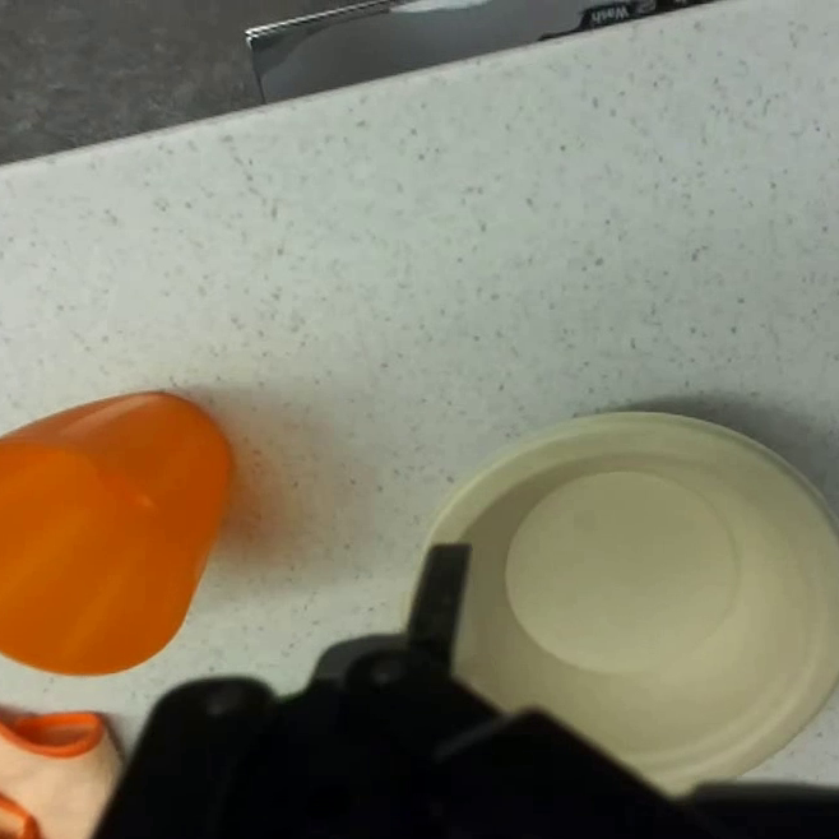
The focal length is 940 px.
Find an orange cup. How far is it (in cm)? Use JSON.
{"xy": [70, 511], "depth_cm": 26.1}
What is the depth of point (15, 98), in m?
1.152
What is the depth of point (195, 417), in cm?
32.4
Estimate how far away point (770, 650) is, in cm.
34.9
